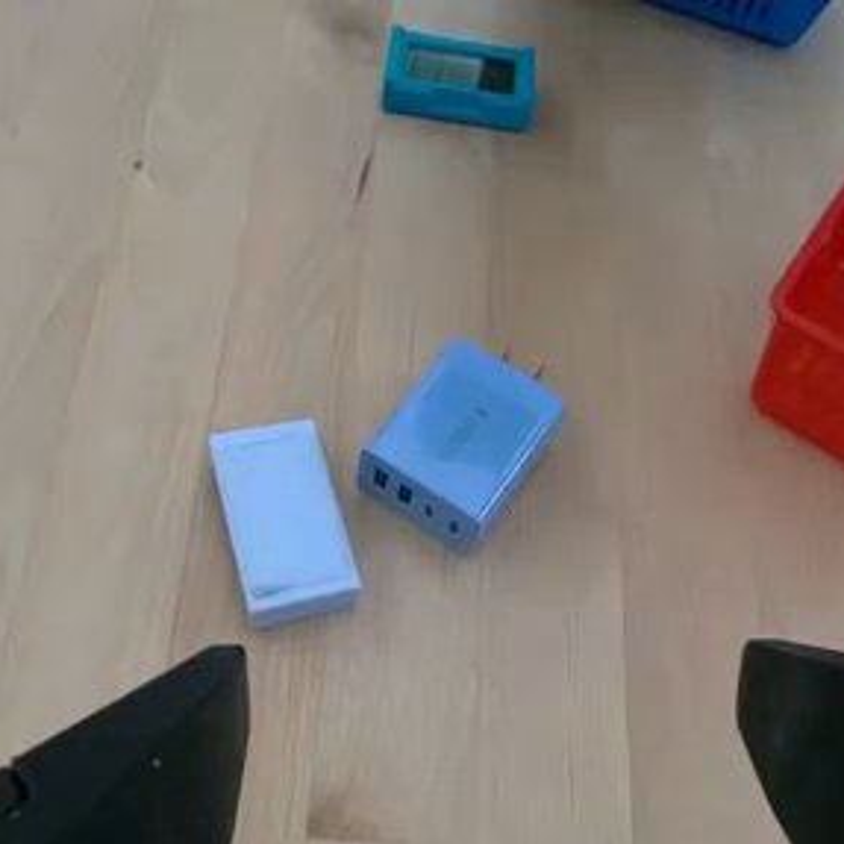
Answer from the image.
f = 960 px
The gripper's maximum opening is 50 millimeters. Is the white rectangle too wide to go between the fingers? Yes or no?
no
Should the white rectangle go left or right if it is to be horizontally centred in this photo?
right
